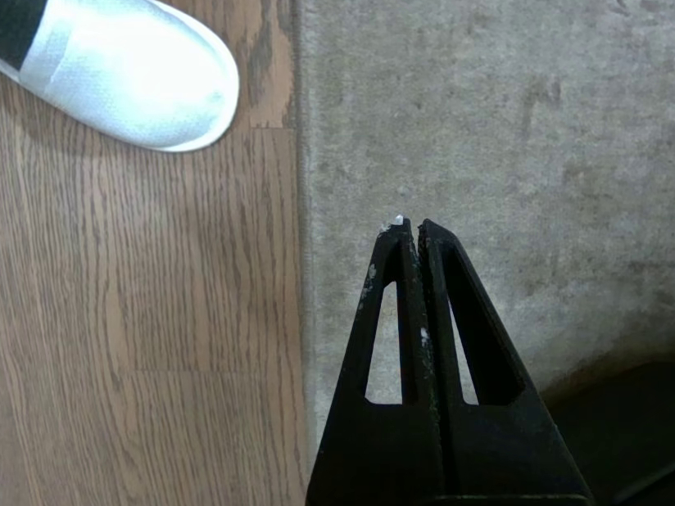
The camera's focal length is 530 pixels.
further back: pixel (386, 348) or pixel (373, 82) = pixel (386, 348)
Euclidean pixel (369, 218)–pixel (144, 117) (centimetres) = 20
pixel (227, 406) camera distance (centimetres) = 54
pixel (369, 218) depth (from camera) (centimetres) = 47
depth to pixel (187, 167) (centimetres) = 47
3D dist pixel (227, 406) to pixel (662, 143) (centimetres) = 47
pixel (373, 82) ↔ pixel (386, 348) distance (centimetres) = 24
pixel (144, 117) z-depth (centimetres) = 42
